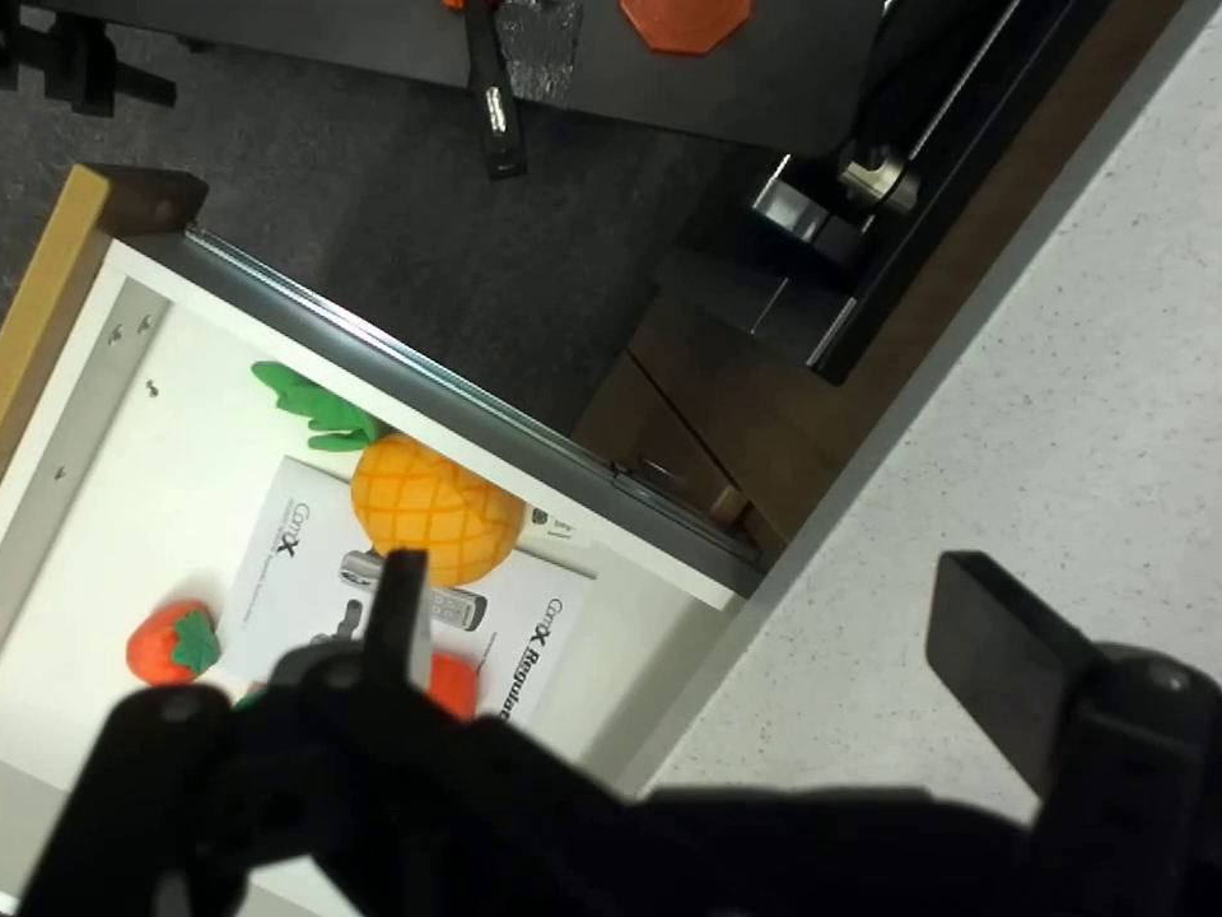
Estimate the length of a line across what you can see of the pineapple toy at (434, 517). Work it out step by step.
True size ≈ 9.6 cm
Endpoints: (356, 473), (505, 558)
Apparent size = sqrt((505 - 356)^2 + (558 - 473)^2) = 172 px
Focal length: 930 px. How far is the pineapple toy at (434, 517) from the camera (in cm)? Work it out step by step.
Depth = focal length * true size / apparent size = 930 * 9.6 / 172 = 51.9 cm
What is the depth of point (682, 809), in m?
0.095
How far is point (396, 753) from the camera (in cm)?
9.6
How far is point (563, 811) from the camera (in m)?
0.085
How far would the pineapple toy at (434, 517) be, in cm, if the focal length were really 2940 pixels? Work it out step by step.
Depth = focal length * true size / apparent size = 2940 * 9.6 / 172 = 164.1 cm
